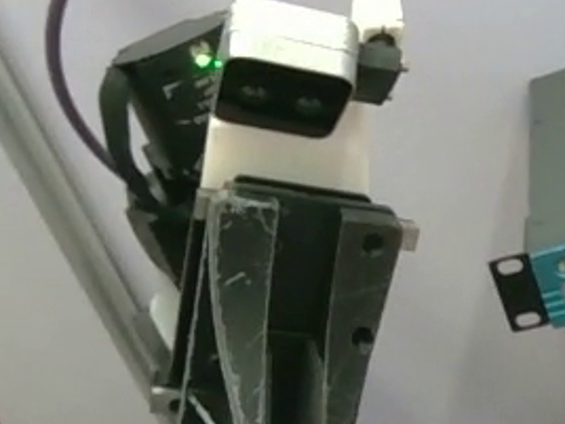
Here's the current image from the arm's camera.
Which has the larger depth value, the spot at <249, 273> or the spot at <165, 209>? The spot at <165, 209>
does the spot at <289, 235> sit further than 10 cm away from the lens Yes
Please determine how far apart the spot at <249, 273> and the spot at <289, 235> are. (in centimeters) Roughly 2.2 cm
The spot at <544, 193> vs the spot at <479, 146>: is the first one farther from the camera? No
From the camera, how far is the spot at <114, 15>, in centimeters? Roughly 76.8 cm
